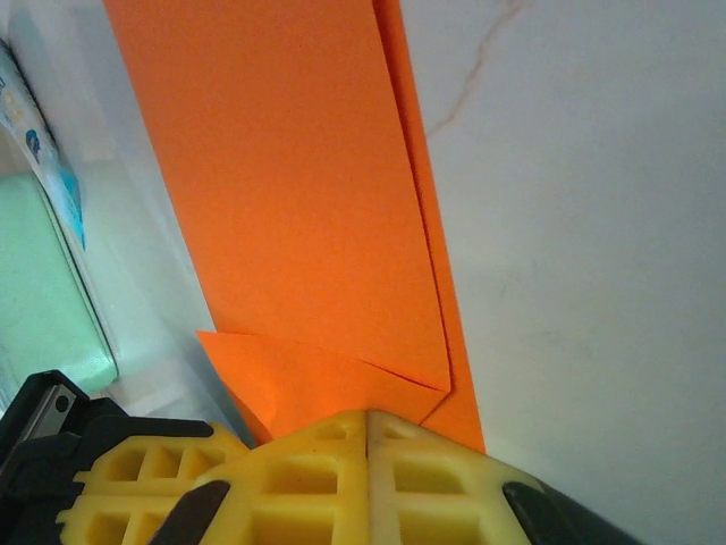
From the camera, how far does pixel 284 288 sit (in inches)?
4.11

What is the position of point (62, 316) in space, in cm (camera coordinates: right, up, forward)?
(-26.9, -3.9, 39.9)

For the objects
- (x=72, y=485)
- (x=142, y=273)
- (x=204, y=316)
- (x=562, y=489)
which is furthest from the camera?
(x=142, y=273)

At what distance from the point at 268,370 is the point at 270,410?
17 mm

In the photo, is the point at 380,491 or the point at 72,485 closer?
the point at 380,491

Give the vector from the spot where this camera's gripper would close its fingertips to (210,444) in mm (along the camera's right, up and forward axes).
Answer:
(-50, -23, 51)

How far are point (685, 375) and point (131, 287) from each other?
0.852 ft

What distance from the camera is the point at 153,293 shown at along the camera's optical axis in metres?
0.21

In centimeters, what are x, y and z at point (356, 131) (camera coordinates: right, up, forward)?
(-0.1, 2.2, 6.9)

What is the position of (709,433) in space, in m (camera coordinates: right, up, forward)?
(0.035, -0.016, 0.045)

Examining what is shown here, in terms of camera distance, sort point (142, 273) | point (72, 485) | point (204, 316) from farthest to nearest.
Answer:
point (142, 273) > point (204, 316) > point (72, 485)

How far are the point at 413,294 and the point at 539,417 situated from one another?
2.5cm

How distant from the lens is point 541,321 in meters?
0.06

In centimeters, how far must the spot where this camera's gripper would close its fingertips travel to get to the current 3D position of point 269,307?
4.0

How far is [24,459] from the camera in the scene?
0.443 feet

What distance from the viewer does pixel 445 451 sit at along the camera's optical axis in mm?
72

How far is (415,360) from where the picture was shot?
0.249ft

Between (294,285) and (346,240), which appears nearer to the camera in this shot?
(346,240)

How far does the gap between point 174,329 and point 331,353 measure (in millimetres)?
133

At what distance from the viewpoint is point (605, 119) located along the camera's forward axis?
0.04 m

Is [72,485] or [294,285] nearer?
[294,285]

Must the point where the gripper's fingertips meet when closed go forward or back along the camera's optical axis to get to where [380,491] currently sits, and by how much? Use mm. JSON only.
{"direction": "back", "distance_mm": 32}

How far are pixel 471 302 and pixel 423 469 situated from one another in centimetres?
3.0

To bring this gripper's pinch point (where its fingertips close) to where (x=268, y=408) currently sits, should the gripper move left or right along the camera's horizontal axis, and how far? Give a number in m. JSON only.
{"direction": "left", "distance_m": 0.030}

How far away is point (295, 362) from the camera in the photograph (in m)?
0.11

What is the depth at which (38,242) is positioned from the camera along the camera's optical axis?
399 millimetres

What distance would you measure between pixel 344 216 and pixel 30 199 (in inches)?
17.53
